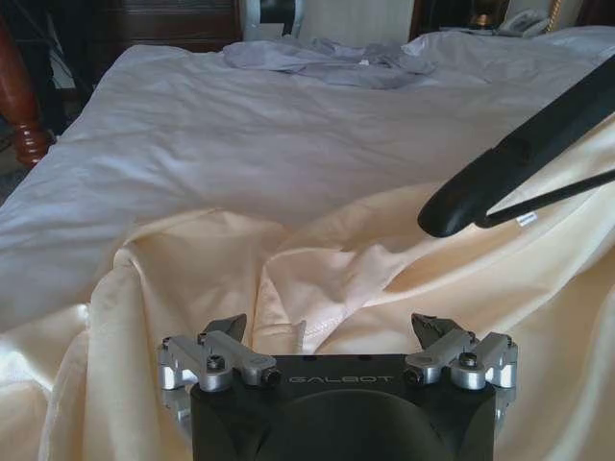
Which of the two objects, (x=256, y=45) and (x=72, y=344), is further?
(x=256, y=45)

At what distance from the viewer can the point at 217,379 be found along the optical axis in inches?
5.01

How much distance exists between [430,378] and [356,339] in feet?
0.554

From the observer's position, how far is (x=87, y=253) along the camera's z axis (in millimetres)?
361

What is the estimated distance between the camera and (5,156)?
2.077m

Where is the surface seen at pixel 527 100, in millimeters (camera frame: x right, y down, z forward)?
(490, -305, 846)

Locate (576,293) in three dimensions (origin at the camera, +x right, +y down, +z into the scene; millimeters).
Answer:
(246, 53, 346)

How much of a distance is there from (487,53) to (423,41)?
44.1cm

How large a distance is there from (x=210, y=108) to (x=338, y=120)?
26.7 centimetres

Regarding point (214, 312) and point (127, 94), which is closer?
point (214, 312)

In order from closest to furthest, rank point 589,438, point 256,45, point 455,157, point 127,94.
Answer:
1. point 589,438
2. point 455,157
3. point 127,94
4. point 256,45

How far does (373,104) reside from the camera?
0.818 meters

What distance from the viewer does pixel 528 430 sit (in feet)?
0.803

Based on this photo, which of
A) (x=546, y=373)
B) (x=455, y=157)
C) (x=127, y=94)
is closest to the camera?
(x=546, y=373)

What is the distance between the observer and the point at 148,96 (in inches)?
33.12

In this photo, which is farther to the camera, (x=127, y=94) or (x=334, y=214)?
(x=127, y=94)

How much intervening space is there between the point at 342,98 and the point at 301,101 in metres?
0.101

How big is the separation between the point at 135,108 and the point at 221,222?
52.3 centimetres

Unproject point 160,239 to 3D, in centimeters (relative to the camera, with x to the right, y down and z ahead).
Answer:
(-13.4, 0.3, 34.0)

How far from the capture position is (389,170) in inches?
21.99

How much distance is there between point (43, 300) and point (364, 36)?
3.603 meters

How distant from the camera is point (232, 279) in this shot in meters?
0.314

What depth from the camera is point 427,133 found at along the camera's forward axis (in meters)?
0.677
